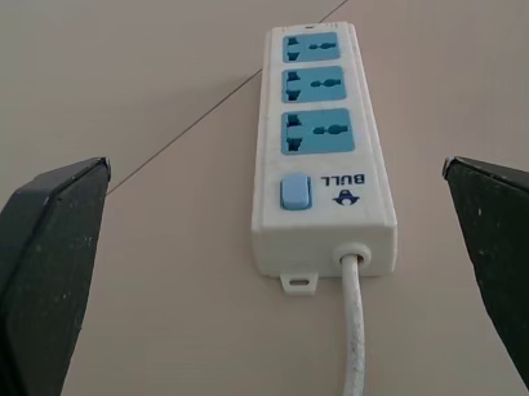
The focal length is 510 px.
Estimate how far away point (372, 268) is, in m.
0.206
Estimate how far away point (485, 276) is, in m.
0.089
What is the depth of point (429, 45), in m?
0.352
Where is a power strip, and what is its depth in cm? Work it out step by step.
Location: (321, 145)
Edge pixels: (257, 163), (381, 153)
Apparent size = sqrt((381 - 257)**2 + (163 - 153)**2) = 124 px
Physical size ~ 5.3 cm
Depth = focal length * physical size / apparent size = 510 * 5.3 / 124 = 21.8 cm
